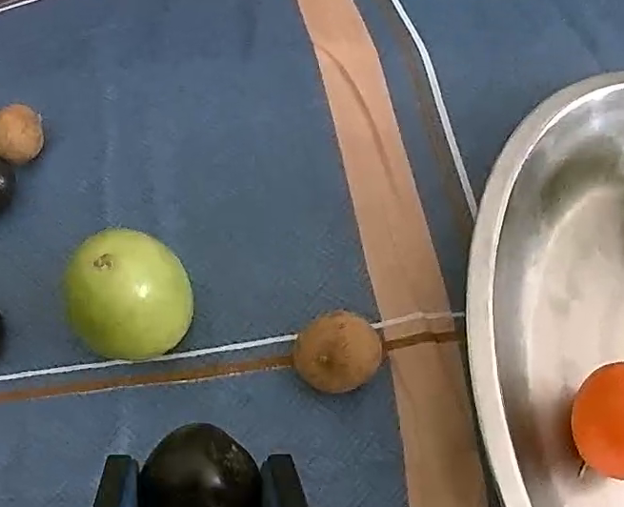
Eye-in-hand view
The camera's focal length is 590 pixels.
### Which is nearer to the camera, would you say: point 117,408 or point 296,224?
point 117,408

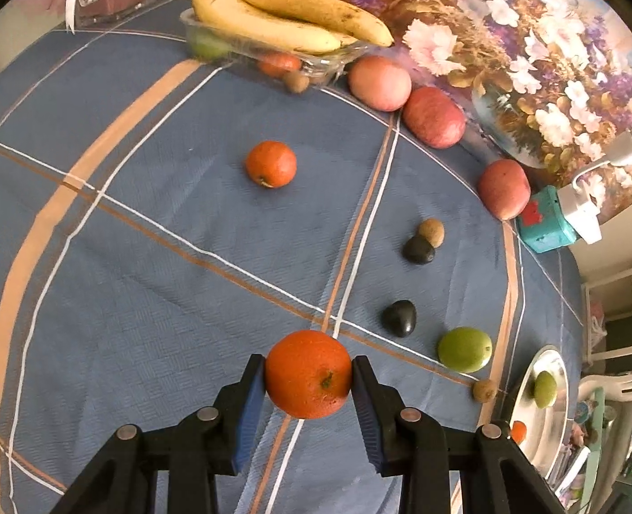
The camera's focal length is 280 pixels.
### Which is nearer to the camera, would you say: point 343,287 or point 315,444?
point 315,444

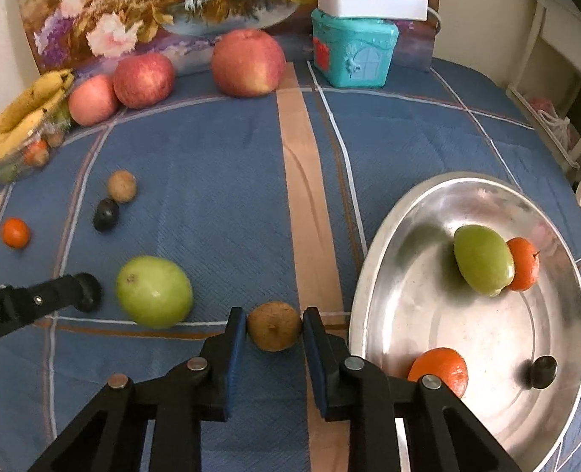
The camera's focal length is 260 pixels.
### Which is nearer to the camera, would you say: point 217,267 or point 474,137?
point 217,267

